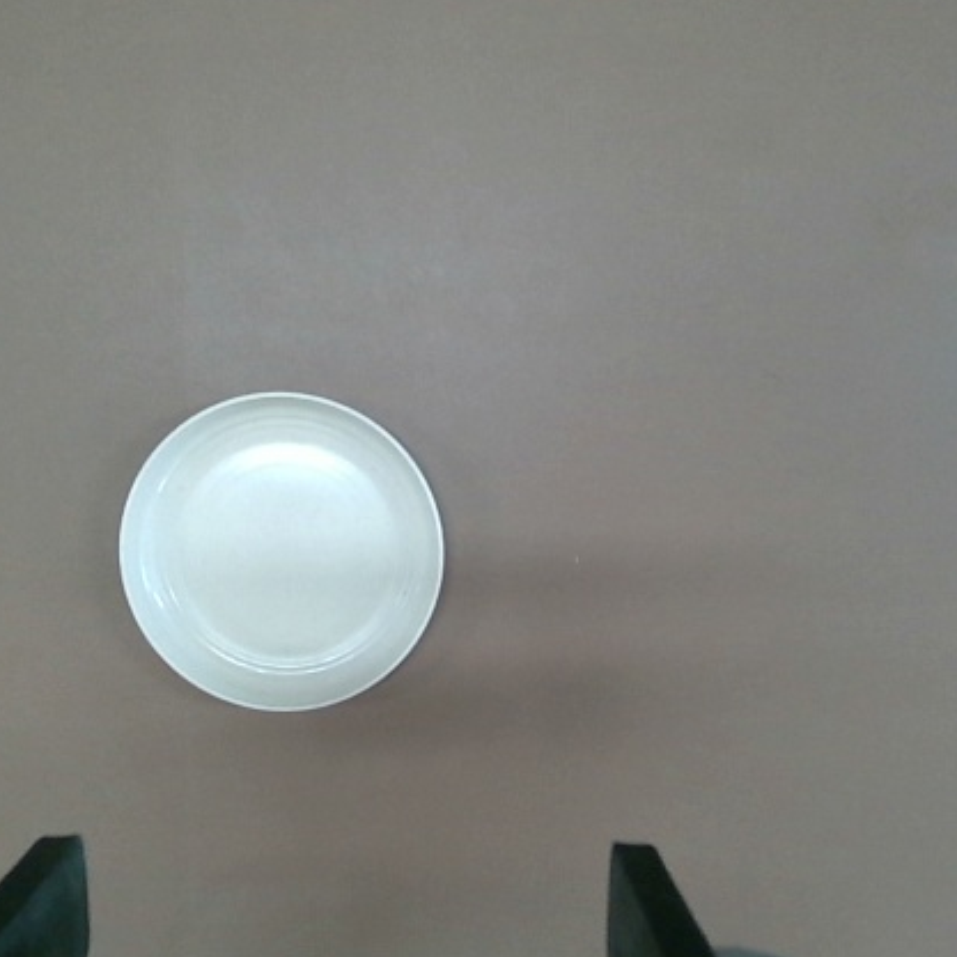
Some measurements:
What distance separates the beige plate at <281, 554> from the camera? Roughly 0.564m from the viewpoint.
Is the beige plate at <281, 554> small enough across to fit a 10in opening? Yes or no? Yes
